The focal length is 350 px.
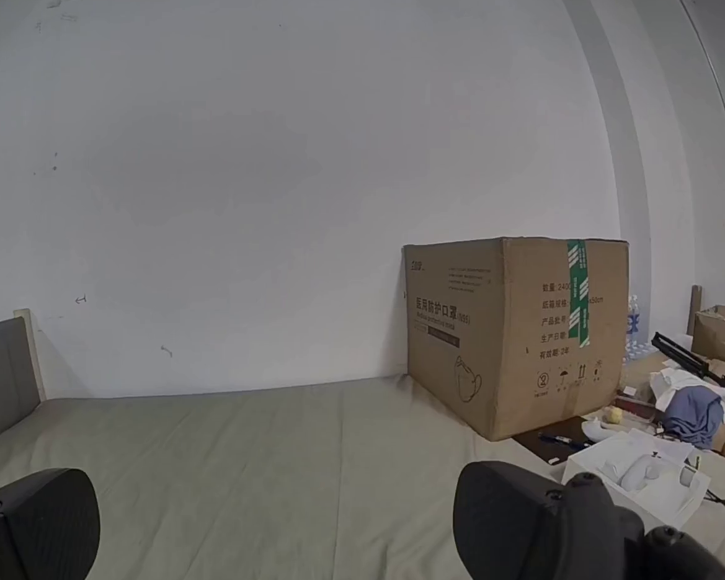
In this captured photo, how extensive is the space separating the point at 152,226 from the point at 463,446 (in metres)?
1.19

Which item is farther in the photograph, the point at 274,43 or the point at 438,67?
the point at 438,67

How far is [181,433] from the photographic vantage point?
82.5cm

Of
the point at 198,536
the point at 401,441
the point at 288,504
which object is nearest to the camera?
the point at 198,536

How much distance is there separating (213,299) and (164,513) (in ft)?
2.59

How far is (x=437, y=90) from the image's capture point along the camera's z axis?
51.73 inches

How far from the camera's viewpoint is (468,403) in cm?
93.3

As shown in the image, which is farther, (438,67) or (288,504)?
(438,67)

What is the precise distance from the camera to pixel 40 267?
37.36 inches

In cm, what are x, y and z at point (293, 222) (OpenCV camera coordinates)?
(-23.8, -24.0, 121.3)

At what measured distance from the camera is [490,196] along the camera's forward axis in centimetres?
138.9

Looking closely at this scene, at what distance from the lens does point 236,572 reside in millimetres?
389

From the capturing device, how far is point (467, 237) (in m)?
1.37

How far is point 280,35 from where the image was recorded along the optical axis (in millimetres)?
1147

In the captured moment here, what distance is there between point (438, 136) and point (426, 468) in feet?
3.83

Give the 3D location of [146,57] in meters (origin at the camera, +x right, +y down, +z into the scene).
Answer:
(-0.778, -0.951, 1.011)

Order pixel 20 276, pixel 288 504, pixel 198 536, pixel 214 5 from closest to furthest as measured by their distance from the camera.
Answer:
pixel 198 536 < pixel 288 504 < pixel 20 276 < pixel 214 5

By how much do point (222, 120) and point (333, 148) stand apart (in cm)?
42.1

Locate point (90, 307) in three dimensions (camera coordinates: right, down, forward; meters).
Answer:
(-0.986, 0.057, 1.024)

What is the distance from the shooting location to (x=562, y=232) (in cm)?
148.7

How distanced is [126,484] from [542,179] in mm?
1836

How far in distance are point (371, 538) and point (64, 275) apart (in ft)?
4.34

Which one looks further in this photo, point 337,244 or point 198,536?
point 337,244
